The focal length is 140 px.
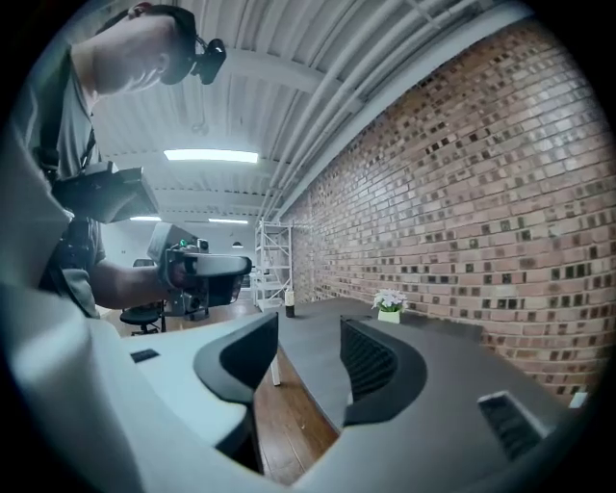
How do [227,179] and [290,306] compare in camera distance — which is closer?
[290,306]

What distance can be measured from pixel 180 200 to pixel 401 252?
4725 mm

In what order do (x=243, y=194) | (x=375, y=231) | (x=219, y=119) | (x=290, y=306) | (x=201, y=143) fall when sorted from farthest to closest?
(x=243, y=194), (x=201, y=143), (x=219, y=119), (x=375, y=231), (x=290, y=306)

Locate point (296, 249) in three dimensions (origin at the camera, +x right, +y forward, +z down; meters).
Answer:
(-0.215, 2.696, 0.144)

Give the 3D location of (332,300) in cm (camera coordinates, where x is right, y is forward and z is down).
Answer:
(22.3, 127.9, 54.5)

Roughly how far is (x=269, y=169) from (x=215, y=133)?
3.591 feet

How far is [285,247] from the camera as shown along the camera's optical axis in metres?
3.062

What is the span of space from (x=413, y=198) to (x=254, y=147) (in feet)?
7.823

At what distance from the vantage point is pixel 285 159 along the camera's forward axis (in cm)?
187.9

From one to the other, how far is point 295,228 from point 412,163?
2266 millimetres

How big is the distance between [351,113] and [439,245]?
1.582 meters

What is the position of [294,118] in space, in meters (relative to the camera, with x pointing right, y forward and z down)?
(-0.191, 1.581, -1.639)

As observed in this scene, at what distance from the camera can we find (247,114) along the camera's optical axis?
142.0cm

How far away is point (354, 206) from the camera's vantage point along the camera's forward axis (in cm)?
132.4

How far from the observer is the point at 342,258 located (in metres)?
1.490

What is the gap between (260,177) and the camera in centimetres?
299.6

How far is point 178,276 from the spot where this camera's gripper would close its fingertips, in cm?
20.1

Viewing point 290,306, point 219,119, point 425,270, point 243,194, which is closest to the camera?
point 425,270

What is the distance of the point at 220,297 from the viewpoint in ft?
0.708

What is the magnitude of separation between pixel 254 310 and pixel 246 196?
9.680 feet

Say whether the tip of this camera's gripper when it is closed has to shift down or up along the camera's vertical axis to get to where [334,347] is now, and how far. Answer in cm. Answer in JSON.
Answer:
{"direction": "down", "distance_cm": 40.5}

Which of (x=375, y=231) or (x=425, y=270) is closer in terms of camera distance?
(x=425, y=270)

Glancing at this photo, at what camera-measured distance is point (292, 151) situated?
217.0 centimetres

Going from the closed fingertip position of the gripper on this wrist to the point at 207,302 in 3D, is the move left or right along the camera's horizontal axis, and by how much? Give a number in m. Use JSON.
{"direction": "left", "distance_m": 0.167}

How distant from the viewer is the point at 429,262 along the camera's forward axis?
70.6 centimetres

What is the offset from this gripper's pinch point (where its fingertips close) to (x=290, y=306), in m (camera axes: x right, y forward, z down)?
(-0.118, 0.834, 0.389)
